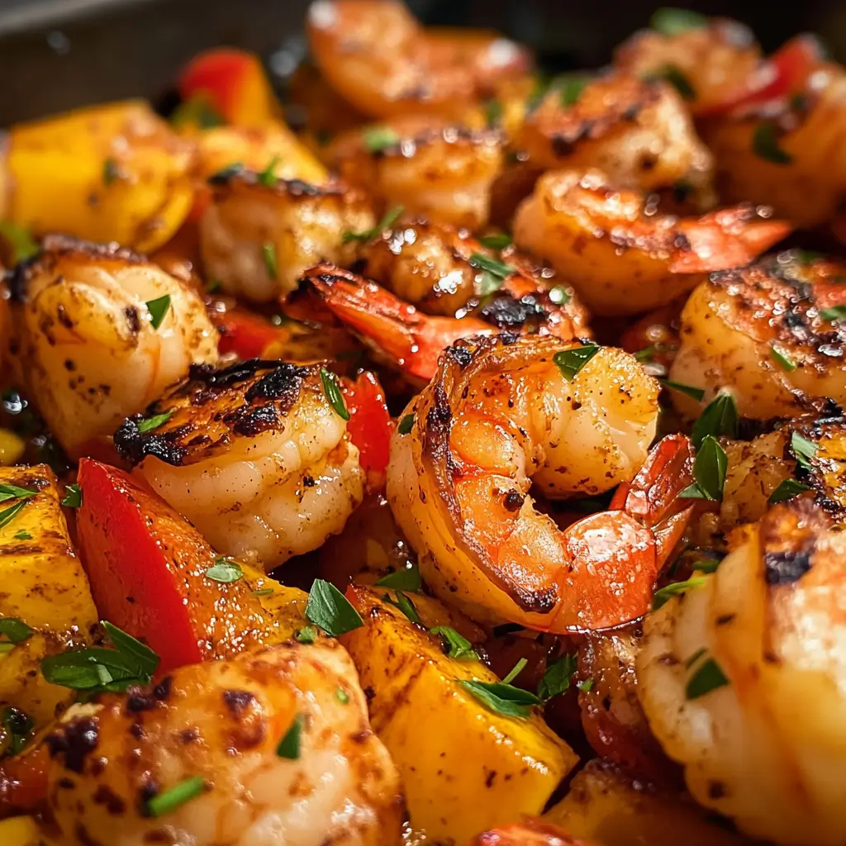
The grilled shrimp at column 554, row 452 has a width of 4.7 cm.
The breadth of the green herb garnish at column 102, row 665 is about 1.0 cm.
